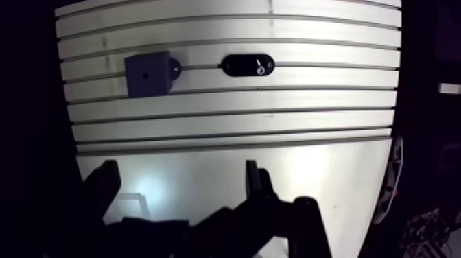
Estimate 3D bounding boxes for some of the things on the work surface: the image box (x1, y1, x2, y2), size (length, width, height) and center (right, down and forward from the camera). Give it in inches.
black oval plate: [220, 54, 275, 77]; [4.2, 1.7, 1.9]; [1.4, -4.8, 19.7] in

